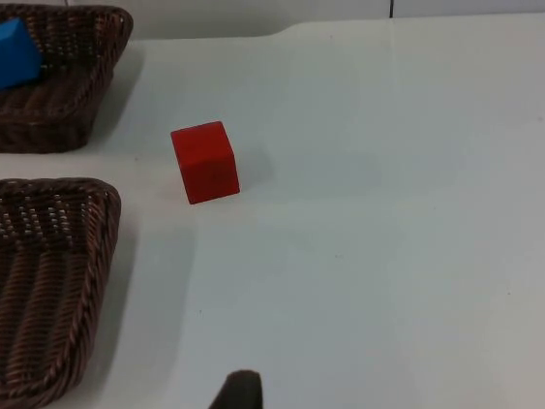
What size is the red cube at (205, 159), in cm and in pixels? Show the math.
Real size ≈ 6.6 cm
Edges: (197, 126), (216, 197)
Size in the image = √((216 - 197)² + (197 - 126)²) = 73 px
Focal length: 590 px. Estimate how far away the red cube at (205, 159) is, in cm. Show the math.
Depth = focal length × real size / size in the image = 590 × 6.6 / 73 = 53.3 cm
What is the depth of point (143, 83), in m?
0.674
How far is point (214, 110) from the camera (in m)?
0.636
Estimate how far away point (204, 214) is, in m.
0.537
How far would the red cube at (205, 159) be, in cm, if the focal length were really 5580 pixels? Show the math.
Depth = focal length × real size / size in the image = 5580 × 6.6 / 73 = 504.5 cm
